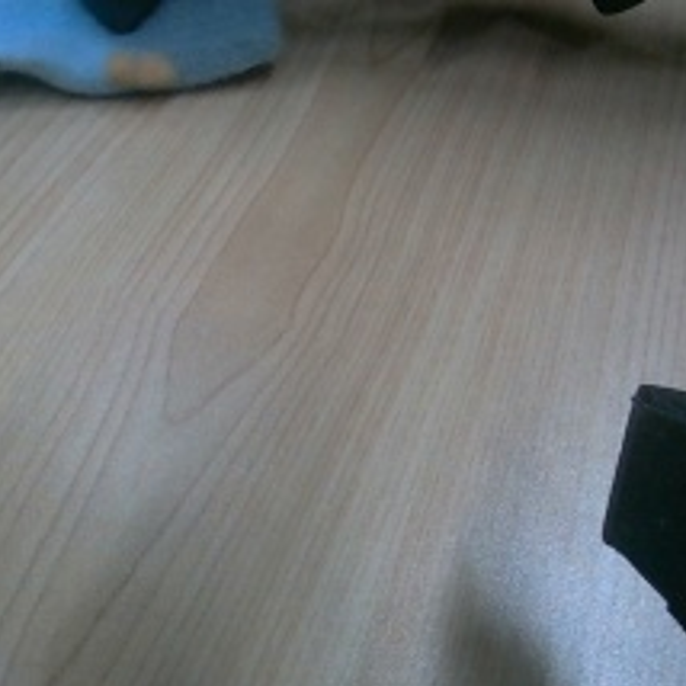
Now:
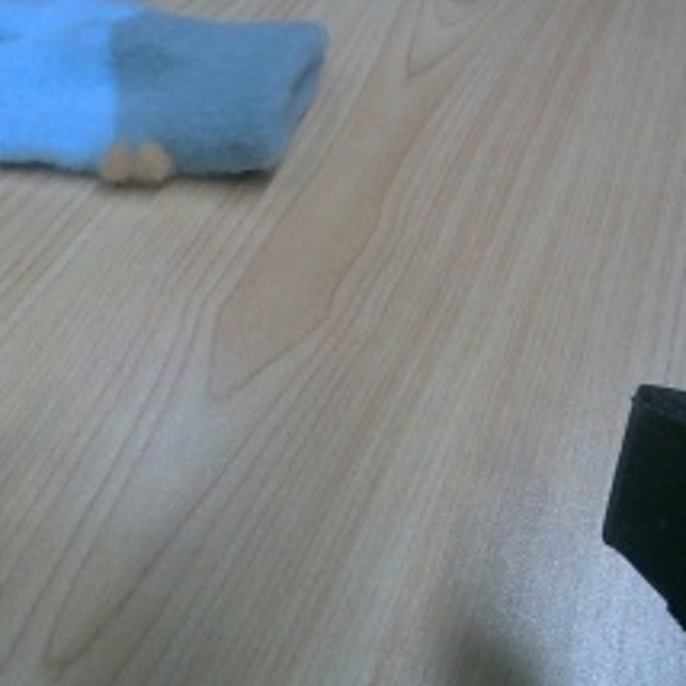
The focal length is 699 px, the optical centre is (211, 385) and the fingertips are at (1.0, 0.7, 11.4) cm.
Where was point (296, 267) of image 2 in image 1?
[256, 275]
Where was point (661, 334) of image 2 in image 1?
[635, 340]
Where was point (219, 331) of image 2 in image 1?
[176, 348]
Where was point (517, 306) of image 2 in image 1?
[487, 312]
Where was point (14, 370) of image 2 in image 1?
out of view
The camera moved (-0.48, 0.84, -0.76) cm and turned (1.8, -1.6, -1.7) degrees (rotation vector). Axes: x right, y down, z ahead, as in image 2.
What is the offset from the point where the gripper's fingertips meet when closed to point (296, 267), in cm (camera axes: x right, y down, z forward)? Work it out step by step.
Same point in image 1: (256, 275)
Lens distortion: small
With the camera's turn undone = (256, 275) rotated by (-1.8, 1.6, 1.7) degrees = (278, 299)
Shift in y = 299 - 267 = 32 px
Pixels from centre = 299 - 385 = -86 px
Depth = (focal length × move down - pixels from centre × move ahead) / shift = (699 × 0.84 - (-86) × (-0.76)) / 32 = (587.16 - 65.36) / 32 = 521.8 / 32 = 16.3 cm
Right of the camera = (x - centre x) × depth / focal length = (296 - 211) × 16.3 / 699 = 2.0 cm
Down from the camera = (y - centre y) × depth / focal length = (267 - 385) × 16.3 / 699 = -2.8 cm
Offset = (right, down, depth) - fingertips = (2.0, -2.8, 16.3) - (1.0, 0.7, 11.4) = (1.0, -3.5, 4.9) cm
Between the fingers? no
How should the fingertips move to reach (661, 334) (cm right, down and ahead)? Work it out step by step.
Same point in image 1: (635, 340)
Lens distortion: small
With the camera's turn undone = (635, 340) rotated by (-1.8, 1.6, 1.7) degrees = (662, 375)
Shift in y = 375 - 334 = 41 px
Pixels from centre = 375 - 385 = -10 px
Depth = (focal length × move down - pixels from centre × move ahead) / shift = (699 × 0.84 - (-10) × (-0.76)) / 41 = (587.16 - 7.6) / 41 = 579.56 / 41 = 14.1 cm
Right of the camera = (x - centre x) × depth / focal length = (661 - 211) × 14.1 / 699 = 9.1 cm
Down from the camera = (y - centre y) × depth / focal length = (334 - 385) × 14.1 / 699 = -1.0 cm
Offset = (right, down, depth) - fingertips = (9.1, -1.0, 14.1) - (1.0, 0.7, 11.4) = (8.1, -1.7, 2.7) cm
Between the fingers? no
